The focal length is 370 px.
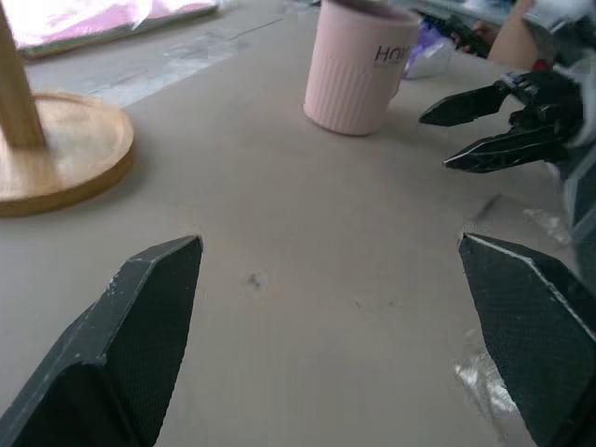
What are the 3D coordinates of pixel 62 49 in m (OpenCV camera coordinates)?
(-0.223, -0.165, 0.345)

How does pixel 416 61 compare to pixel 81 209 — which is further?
pixel 416 61

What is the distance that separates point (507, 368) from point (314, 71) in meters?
0.299

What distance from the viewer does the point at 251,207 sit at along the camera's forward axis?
0.244 metres

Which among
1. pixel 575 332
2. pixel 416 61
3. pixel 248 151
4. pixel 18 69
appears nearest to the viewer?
pixel 575 332

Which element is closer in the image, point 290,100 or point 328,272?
point 328,272

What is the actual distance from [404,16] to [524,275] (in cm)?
28.6

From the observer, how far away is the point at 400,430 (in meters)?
0.157

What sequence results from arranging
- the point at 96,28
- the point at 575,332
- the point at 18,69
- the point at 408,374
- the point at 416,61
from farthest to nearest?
the point at 416,61 → the point at 96,28 → the point at 18,69 → the point at 408,374 → the point at 575,332

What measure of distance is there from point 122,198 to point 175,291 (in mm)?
169

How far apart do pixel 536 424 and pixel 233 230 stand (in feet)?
0.593

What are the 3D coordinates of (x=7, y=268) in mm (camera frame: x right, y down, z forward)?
(-141, 22, 177)

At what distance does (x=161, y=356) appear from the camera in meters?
0.073

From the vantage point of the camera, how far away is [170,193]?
9.41 inches

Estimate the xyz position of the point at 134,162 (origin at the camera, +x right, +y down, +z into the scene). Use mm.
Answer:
(-114, -42, 256)

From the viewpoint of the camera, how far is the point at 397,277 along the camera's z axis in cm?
22.4

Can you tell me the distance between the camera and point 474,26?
33.43 inches

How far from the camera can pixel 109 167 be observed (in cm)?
23.1

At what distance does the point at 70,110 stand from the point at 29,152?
0.197 ft

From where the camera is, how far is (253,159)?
0.286 meters

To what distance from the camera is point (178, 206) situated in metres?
0.232

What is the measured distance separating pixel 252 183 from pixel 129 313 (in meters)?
0.206

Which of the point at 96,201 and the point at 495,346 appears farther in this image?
the point at 96,201
